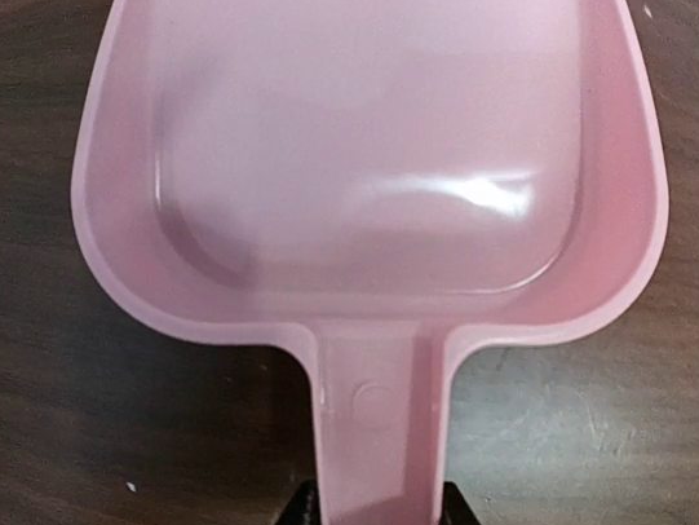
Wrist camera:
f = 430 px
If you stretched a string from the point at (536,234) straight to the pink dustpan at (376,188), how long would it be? 4.7 centimetres
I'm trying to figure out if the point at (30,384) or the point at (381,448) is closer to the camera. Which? The point at (381,448)
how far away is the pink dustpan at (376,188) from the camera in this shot 11.2 centimetres
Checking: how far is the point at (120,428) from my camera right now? 11.5 centimetres
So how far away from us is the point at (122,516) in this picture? 11.6 centimetres
